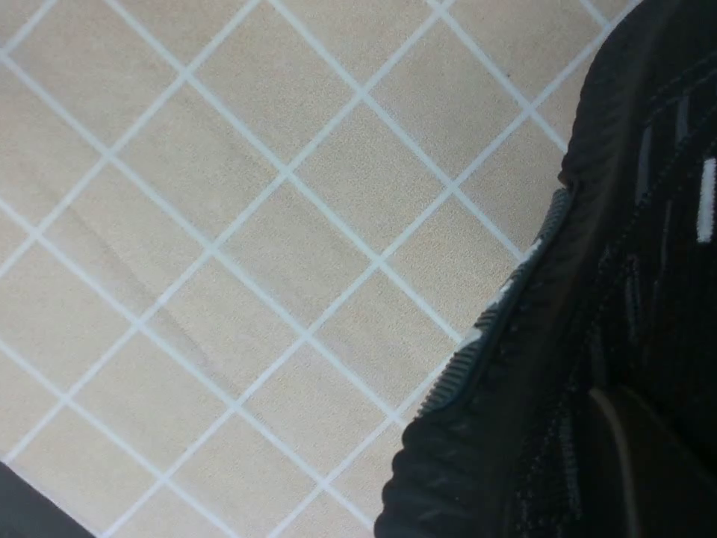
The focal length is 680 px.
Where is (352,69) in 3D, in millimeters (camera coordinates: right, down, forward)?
(-2, -72, 246)

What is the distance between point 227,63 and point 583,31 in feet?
0.426

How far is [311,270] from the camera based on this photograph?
0.256 meters

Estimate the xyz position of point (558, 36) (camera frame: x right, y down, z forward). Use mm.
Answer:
(73, -85, 249)

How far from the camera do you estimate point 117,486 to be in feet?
0.864

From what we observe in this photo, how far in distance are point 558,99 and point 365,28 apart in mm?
75

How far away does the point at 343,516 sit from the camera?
27.3cm

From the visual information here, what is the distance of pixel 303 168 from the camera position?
0.250 meters

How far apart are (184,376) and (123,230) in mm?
59

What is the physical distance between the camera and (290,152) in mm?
249

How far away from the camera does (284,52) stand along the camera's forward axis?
24.4 cm

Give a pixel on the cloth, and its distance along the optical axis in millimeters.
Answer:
(173, 225), 250 millimeters

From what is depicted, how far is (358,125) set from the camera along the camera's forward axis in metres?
0.250

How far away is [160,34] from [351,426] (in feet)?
0.528

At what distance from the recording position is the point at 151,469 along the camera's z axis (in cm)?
26.3
